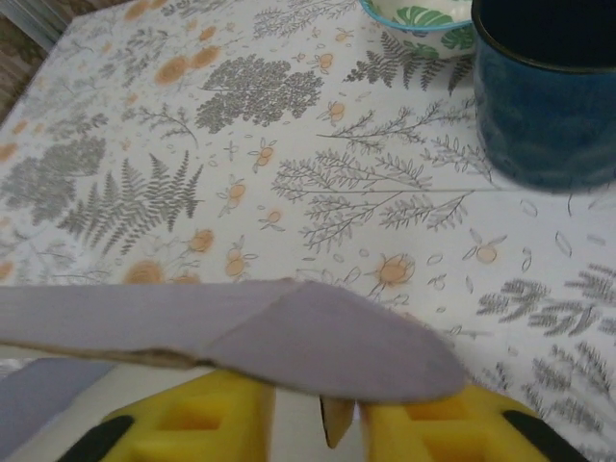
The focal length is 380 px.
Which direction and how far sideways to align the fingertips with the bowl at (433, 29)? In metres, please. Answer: 0.067 metres right
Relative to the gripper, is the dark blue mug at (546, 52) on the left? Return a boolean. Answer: false
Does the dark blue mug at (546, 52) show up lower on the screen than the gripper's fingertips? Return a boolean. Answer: false
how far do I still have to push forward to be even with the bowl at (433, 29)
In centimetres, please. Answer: 16.0 centimetres
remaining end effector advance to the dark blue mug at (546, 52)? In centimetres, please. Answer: 14.0 centimetres
